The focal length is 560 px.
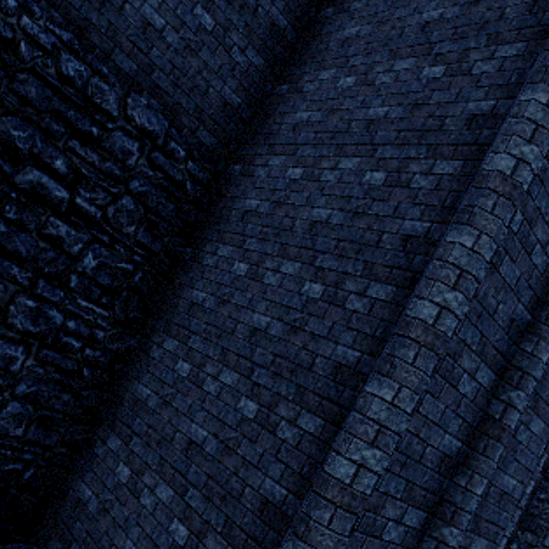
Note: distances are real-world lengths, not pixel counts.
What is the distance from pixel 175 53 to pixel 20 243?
3.49 metres

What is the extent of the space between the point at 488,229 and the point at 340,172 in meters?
2.68

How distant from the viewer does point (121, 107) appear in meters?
7.93

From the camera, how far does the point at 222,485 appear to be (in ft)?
18.7

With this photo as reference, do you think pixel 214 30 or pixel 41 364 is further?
pixel 214 30

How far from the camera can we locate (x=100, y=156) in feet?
25.4

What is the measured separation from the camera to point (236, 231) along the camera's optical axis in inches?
317

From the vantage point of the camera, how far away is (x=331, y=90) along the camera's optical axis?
325 inches

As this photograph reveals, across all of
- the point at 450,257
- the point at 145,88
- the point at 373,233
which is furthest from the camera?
the point at 145,88

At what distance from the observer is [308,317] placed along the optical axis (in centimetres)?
614

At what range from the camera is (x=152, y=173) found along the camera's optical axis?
8.24 metres

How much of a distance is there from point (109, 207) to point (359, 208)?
348 centimetres

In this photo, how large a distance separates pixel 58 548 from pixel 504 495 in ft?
18.4

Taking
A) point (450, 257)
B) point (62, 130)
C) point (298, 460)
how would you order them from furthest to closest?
point (62, 130) > point (298, 460) > point (450, 257)

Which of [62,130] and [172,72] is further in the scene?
[172,72]

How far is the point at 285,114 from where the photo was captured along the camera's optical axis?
8782 mm

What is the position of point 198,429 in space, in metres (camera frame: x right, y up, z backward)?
(-0.87, -1.82, -6.42)

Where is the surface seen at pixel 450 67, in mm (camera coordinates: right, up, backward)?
(2069, 2363, -6726)

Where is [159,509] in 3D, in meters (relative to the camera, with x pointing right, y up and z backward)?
(-1.28, -2.67, -6.15)

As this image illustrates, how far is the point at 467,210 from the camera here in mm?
4909

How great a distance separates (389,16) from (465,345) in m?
5.35

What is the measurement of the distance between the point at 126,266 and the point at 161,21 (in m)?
3.38

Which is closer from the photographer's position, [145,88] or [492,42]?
[492,42]
